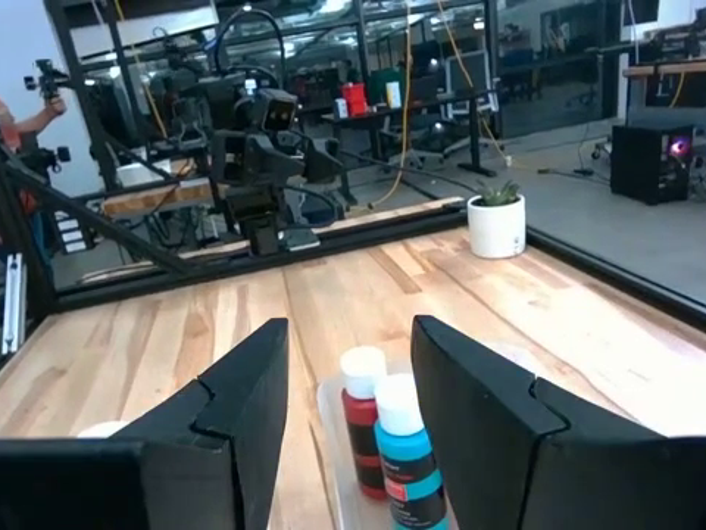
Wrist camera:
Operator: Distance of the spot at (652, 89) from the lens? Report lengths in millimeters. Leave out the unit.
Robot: 3611
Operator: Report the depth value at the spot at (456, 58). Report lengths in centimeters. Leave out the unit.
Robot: 453.1
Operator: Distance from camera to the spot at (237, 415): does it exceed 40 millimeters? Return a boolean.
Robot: true
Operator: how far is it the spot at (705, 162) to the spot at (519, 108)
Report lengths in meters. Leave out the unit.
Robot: 1.984
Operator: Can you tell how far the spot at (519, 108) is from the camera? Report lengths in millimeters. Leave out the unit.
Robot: 4978
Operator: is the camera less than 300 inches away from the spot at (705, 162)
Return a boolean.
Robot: true
